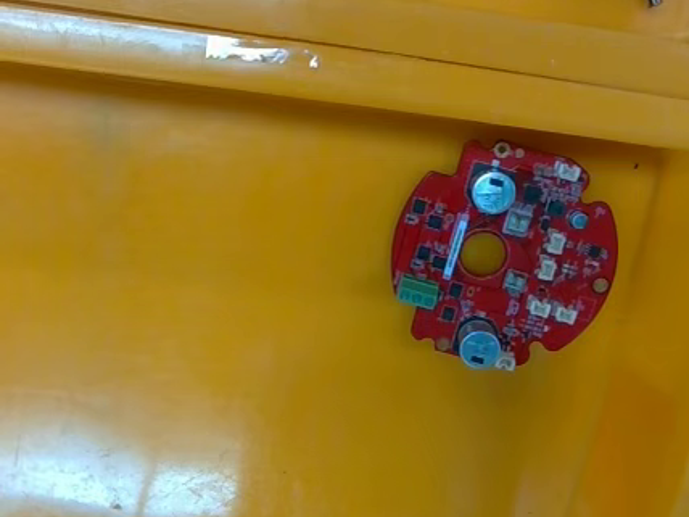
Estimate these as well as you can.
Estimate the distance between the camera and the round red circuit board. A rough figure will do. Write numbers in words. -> two hundred sixty-three millimetres
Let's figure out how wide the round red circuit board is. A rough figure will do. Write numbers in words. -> ninety-one millimetres
